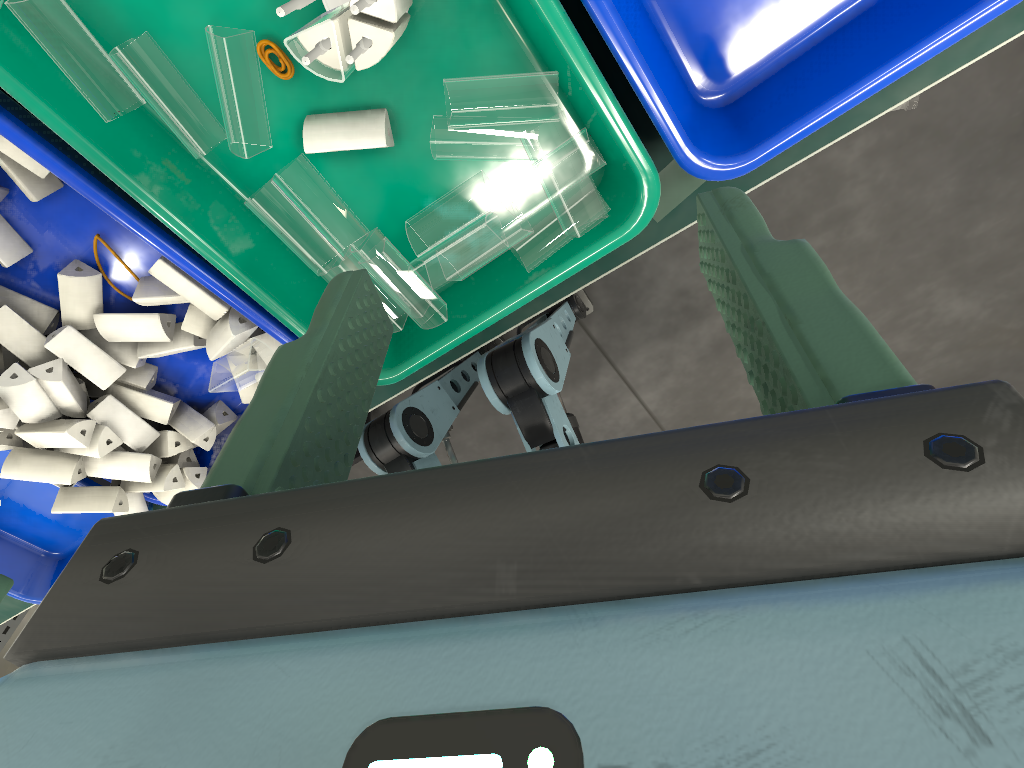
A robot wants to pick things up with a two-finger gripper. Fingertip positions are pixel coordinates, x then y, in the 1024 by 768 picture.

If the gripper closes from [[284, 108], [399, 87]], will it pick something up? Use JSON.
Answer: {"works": false, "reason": "slips"}

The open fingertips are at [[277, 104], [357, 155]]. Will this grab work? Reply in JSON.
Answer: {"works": false, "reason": "slips"}

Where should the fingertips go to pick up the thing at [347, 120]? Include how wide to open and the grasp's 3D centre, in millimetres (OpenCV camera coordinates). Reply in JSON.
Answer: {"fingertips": [[340, 89], [356, 163]], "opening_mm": 36, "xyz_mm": [-82, -129, 298]}

